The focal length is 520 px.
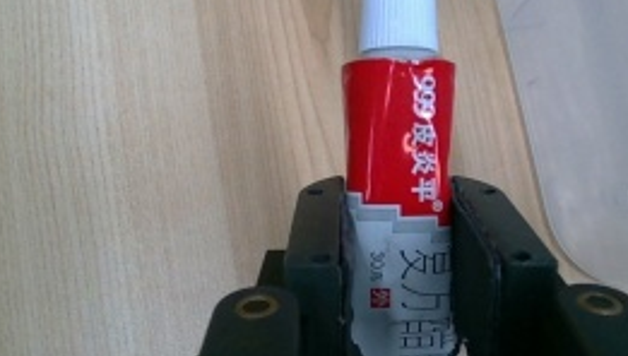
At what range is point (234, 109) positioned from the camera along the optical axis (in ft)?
0.55

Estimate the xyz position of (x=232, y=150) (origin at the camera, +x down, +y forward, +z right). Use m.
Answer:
(-0.009, 0.166, -0.025)

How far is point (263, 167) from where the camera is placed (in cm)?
16.5

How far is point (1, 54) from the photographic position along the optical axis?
0.17 metres

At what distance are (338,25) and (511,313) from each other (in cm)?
12.6

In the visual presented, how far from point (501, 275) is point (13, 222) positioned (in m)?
0.14

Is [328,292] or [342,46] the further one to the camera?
[342,46]

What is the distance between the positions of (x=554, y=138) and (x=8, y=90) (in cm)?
17.4

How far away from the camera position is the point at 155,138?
0.543 feet

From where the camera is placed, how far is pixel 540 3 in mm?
177

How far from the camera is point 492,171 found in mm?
167

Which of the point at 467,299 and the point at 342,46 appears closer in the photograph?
the point at 467,299

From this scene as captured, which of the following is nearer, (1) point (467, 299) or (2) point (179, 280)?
(1) point (467, 299)

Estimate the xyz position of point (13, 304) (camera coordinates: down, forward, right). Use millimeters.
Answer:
(36, 156, -86)

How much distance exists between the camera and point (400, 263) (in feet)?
0.28

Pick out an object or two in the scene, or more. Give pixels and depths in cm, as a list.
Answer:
- small ointment tube (398, 152): 8.5 cm

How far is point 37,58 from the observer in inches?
6.63

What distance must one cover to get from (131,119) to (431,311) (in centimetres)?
11.7
